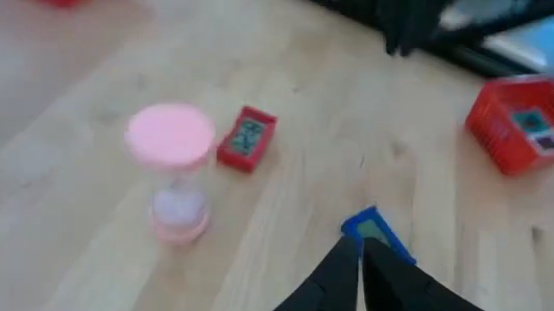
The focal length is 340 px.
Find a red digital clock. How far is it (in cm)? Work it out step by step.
Pixel: (242, 148)
Edges: (230, 130), (267, 148)
Size in the image = √((267 - 230)² + (148 - 130)²) = 41 px
Physical size ≈ 3.6 cm
Depth = focal length · physical size / size in the image = 340 · 3.6 / 41 = 29.9 cm
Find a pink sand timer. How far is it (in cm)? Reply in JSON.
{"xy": [170, 134], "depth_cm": 18.0}
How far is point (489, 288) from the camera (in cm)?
30.8
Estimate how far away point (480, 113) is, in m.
0.406
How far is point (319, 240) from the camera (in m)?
0.283
